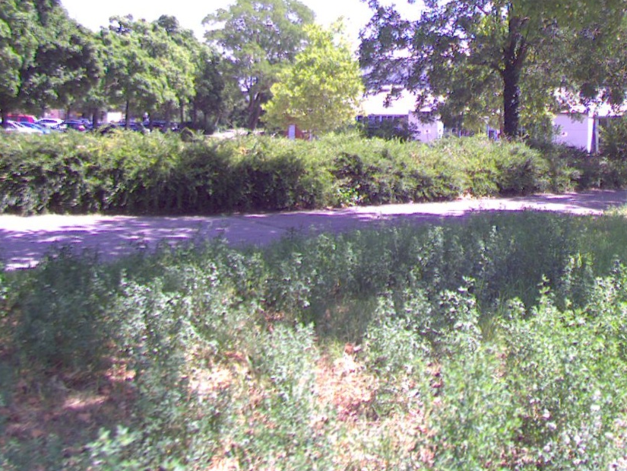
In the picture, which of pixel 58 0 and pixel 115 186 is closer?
pixel 115 186

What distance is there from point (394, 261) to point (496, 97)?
2275 centimetres

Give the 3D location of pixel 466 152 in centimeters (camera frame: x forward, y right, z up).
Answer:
(1814, 376, 195)

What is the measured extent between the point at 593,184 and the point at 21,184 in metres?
14.0

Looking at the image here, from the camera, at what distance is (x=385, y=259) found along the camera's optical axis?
22.4 feet

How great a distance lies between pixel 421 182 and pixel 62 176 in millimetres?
7010

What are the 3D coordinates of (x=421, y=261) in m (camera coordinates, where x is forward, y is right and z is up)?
(6.48, 0.94, -0.21)

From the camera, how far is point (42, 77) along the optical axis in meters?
40.1

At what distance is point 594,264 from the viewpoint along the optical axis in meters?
6.56

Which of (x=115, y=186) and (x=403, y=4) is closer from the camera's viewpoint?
(x=115, y=186)

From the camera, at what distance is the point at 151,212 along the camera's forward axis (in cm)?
1292

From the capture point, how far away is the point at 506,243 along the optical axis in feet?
24.5

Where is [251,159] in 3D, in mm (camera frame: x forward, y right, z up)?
(13426, -1052, 1298)

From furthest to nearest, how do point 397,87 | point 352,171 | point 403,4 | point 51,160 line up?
1. point 397,87
2. point 403,4
3. point 352,171
4. point 51,160

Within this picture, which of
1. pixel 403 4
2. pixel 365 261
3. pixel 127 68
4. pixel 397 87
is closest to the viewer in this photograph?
pixel 365 261

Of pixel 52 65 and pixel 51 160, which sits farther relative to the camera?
pixel 52 65

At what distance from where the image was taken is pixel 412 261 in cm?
653

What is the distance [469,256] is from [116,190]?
8112 mm

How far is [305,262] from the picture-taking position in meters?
7.23

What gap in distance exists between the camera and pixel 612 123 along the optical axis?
23.9 m

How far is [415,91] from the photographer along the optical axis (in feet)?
89.1

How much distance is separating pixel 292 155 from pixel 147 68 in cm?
5114

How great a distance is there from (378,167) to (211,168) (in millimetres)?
3641
